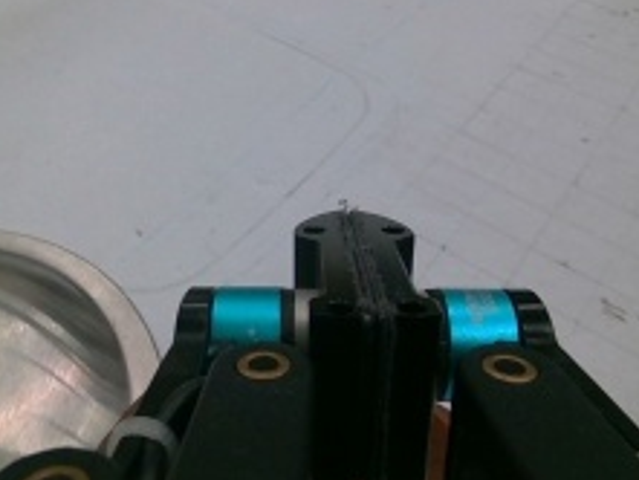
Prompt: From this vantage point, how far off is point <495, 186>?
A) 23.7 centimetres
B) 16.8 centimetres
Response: A) 23.7 centimetres

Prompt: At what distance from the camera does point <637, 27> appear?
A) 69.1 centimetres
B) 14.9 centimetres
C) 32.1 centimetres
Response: C) 32.1 centimetres

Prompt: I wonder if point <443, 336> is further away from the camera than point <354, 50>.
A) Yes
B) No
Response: B) No

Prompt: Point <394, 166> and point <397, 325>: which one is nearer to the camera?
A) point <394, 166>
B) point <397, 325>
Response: B) point <397, 325>

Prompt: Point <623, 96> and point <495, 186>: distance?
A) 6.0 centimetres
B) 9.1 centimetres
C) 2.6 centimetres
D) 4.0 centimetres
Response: B) 9.1 centimetres

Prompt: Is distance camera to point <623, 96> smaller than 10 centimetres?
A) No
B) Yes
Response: A) No

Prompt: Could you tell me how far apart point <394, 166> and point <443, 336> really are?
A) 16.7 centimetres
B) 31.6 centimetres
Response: A) 16.7 centimetres

